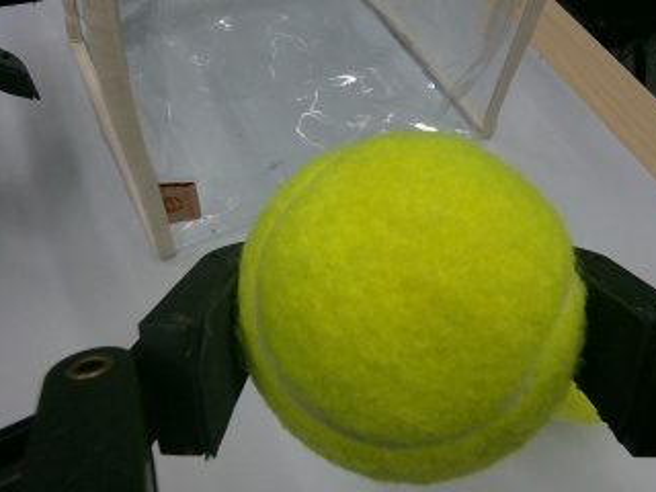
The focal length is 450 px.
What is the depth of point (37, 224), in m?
0.268
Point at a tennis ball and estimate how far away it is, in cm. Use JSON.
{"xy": [411, 290], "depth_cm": 6.6}
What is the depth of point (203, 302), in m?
0.074
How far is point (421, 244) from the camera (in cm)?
6.8
